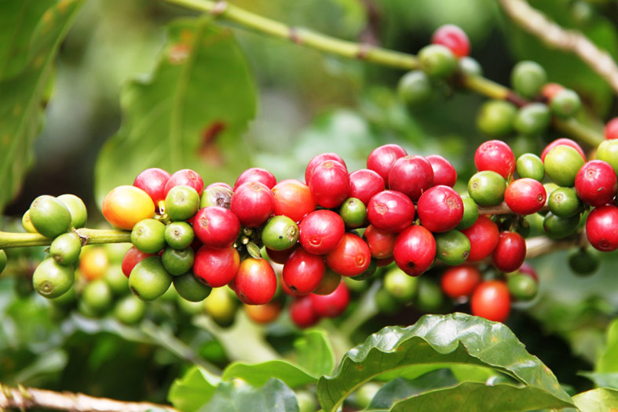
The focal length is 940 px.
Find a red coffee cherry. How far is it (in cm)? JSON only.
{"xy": [415, 250], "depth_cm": 28.8}
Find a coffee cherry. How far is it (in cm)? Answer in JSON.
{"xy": [127, 206], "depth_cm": 28.4}
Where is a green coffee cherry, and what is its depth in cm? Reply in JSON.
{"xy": [53, 278], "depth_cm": 28.4}
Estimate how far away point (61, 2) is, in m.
0.426
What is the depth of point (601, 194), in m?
0.292
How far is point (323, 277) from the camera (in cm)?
30.3
